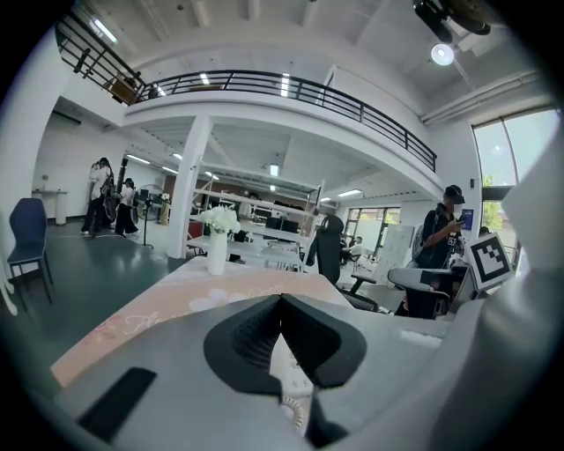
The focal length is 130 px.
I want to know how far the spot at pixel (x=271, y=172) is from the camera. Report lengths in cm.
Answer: 352 centimeters from the camera.
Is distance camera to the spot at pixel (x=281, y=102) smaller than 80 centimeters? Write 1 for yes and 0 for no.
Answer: 0
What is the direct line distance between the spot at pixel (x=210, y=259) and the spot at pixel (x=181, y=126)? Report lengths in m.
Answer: ~3.50 meters
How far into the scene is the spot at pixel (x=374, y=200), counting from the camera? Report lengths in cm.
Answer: 412 centimeters, roughly.
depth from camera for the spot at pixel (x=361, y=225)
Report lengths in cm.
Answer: Depth: 460 centimeters.
